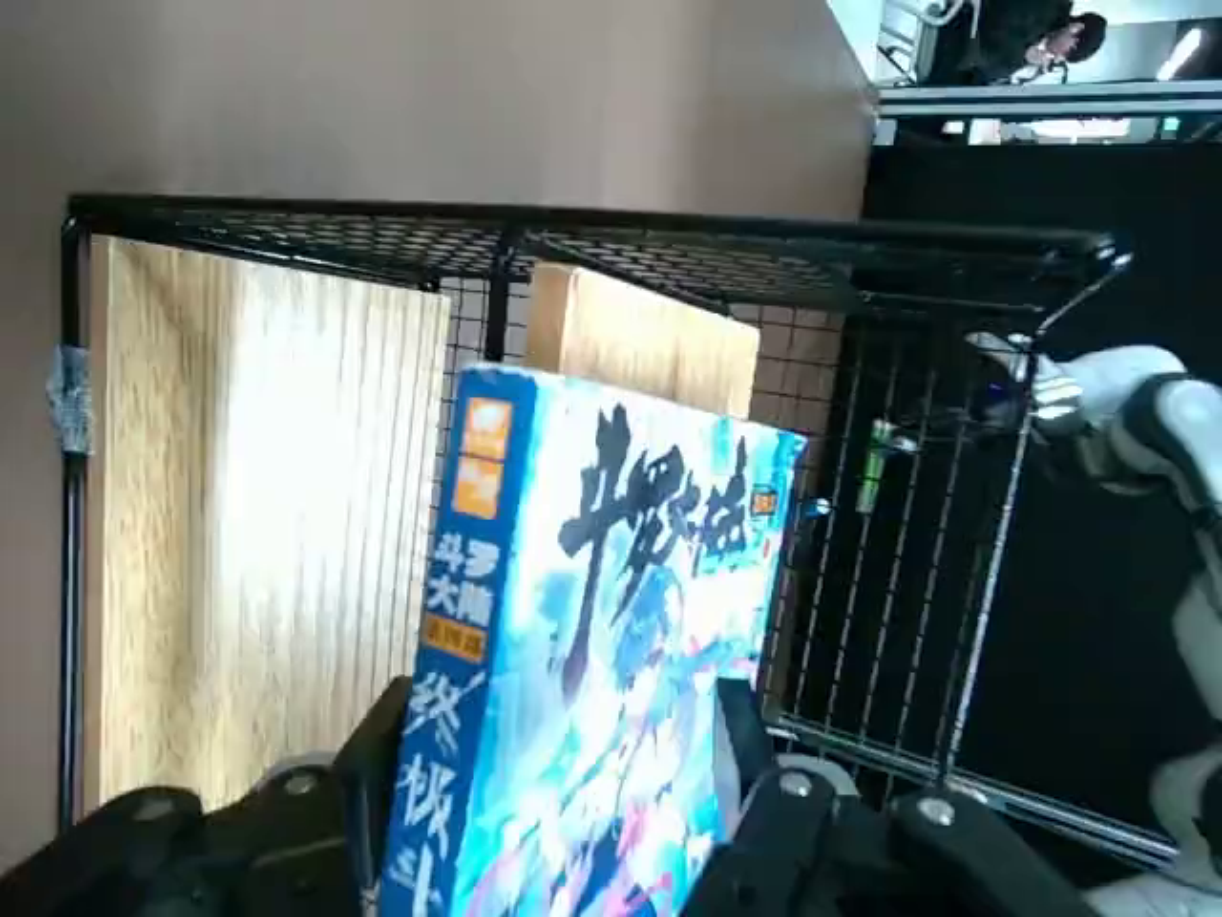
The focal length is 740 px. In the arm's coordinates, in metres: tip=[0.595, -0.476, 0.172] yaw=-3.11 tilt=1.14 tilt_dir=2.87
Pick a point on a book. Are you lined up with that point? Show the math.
Book: at (608, 533)
Spot straight below the gripper: (575, 709)
Error right in the image ≈ 0.003 m
Error up in the image ≈ 0.042 m
Image right, in the arm's axes = (cos(yaw), sin(yaw)) = (cos(-3.11), sin(-3.11)) = (-1.000, -0.032)
Image up, in the arm's axes = (-sin(yaw), cos(yaw)) = (0.032, -1.000)
Move = error right × image right + error up × image up = 0.003 × (-1.000, -0.032) + 0.042 × (0.032, -1.000) = (-0.002, -0.042) m
New position = tip + move = (0.595, -0.476) + (-0.002, -0.042) = (0.593, -0.518) m
Length of the move = √((-0.002)² + (-0.042)²) = 0.042 m
Lined up (within 0.02 m)? 0.042 ≥ 0.02, so no
